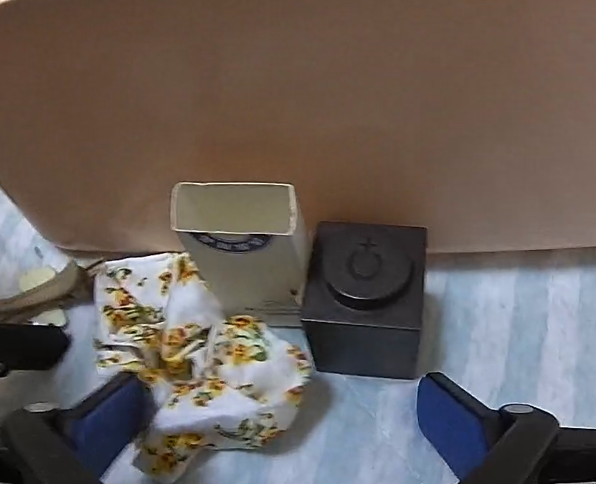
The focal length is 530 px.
depth of the point at (161, 200)	15.9 cm
the point at (320, 3) z-depth	9.9 cm
depth at the point at (381, 409)	15.0 cm
depth to the point at (430, 310)	16.8 cm
depth at the point at (559, 11)	9.3 cm
nearer to lens (the point at (487, 481) / the point at (309, 475))	The point at (487, 481)
